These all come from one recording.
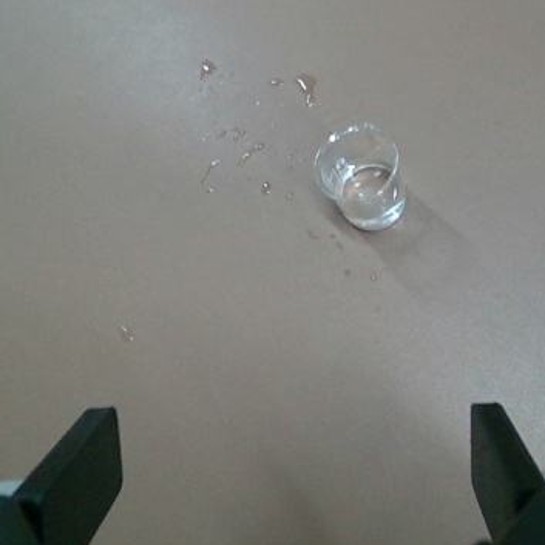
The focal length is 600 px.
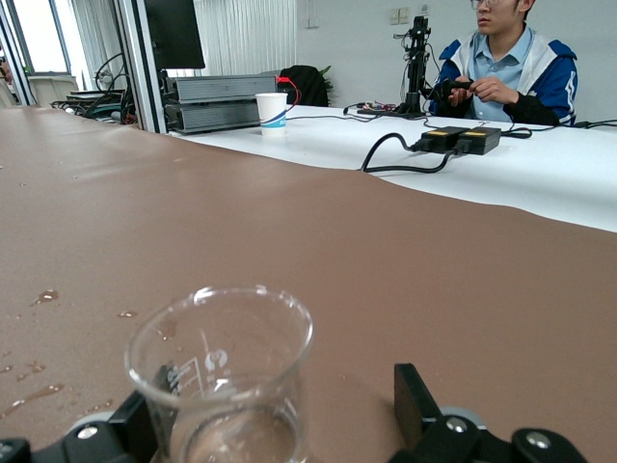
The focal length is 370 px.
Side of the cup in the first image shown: right.
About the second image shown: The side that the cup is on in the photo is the left.
